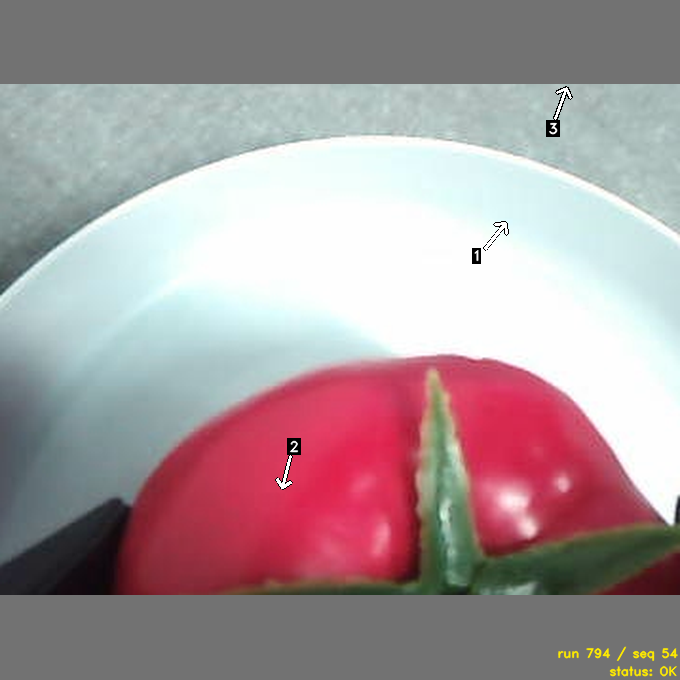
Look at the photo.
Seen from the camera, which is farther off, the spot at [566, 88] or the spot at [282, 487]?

I think the spot at [566, 88].

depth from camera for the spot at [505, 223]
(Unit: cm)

The depth is 18.6cm.

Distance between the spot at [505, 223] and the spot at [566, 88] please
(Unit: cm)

Around 5.2cm, point to point.

